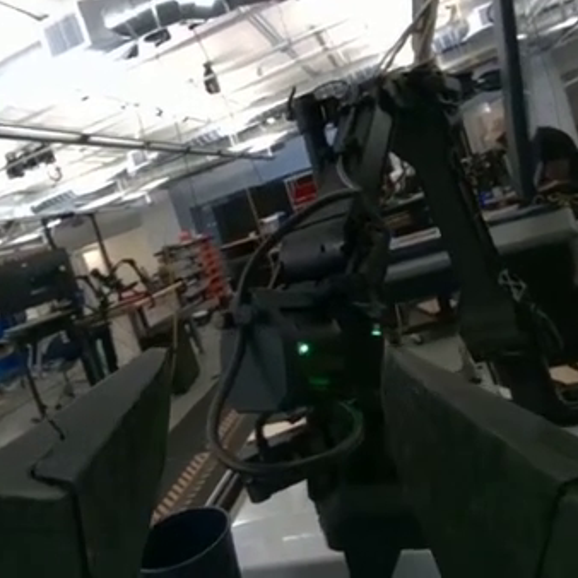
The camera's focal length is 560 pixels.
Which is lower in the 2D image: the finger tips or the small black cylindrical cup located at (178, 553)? the small black cylindrical cup located at (178, 553)
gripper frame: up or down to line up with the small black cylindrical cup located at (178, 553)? down
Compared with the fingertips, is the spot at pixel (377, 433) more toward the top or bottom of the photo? bottom
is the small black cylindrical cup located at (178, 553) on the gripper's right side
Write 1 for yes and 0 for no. 0
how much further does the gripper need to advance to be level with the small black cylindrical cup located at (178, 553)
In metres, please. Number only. 0.254
